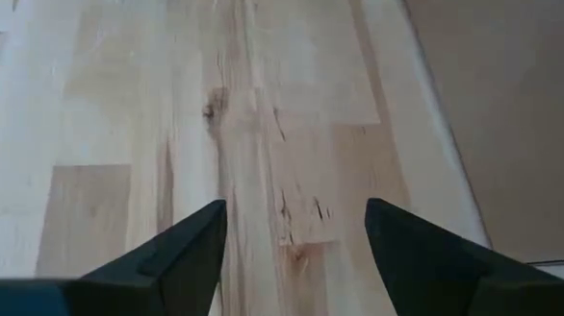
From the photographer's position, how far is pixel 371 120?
0.726 feet

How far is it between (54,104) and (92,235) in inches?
3.45

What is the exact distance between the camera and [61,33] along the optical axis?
0.675 feet

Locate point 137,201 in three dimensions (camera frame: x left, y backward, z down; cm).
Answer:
(8.1, -17.1, 2.4)

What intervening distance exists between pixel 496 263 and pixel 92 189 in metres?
0.182

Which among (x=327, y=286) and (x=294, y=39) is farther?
(x=294, y=39)

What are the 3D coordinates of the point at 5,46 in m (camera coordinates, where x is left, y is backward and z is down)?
(0.178, -0.195, -0.072)

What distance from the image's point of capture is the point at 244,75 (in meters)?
0.220

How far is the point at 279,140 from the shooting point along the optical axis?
0.201 metres

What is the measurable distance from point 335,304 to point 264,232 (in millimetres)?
54

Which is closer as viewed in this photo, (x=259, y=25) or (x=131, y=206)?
(x=131, y=206)

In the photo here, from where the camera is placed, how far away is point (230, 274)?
0.164m

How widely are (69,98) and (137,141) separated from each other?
0.170ft

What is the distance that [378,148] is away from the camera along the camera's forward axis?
0.694ft

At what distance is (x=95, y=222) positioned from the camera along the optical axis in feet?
0.533

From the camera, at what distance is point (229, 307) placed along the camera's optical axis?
0.157 m

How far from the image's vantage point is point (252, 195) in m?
0.184

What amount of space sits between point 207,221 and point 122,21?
0.201 meters

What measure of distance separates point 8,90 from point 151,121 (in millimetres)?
87

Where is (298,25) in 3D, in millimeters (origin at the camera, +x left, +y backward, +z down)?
(-14, -256, -108)
